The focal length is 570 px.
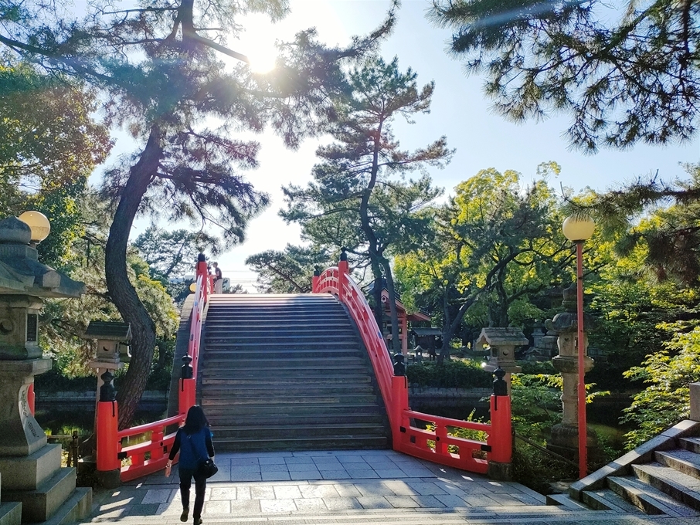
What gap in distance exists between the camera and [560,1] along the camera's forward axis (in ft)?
18.2

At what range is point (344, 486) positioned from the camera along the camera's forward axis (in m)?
6.71

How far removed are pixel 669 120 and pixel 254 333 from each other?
908cm

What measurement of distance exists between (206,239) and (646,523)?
9.91 metres

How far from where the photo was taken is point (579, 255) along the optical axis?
7.24 meters

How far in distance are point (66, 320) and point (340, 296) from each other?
6.71m

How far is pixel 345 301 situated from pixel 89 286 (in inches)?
245

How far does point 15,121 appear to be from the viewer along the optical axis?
9.30 metres

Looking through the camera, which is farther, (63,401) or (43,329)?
(63,401)

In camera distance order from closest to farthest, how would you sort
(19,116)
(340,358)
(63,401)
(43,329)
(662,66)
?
(662,66) < (19,116) < (340,358) < (43,329) < (63,401)

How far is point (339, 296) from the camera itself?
50.7 feet

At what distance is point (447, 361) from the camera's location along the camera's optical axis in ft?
79.0

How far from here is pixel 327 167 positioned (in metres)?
22.0

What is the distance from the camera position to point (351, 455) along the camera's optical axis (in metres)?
8.53

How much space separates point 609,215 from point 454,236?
16597 millimetres

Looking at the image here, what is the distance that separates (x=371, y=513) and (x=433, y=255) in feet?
54.0

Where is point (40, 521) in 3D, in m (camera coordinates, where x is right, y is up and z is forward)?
(-2.51, -2.11, 4.66)

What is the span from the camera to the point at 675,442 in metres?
6.46

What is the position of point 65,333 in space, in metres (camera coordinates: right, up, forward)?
(-6.95, -1.74, 14.00)

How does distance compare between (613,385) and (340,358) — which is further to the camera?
(613,385)

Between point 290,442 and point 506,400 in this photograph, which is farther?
point 290,442

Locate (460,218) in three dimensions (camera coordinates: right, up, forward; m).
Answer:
(4.75, 1.87, 24.56)

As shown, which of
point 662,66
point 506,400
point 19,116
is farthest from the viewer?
point 19,116
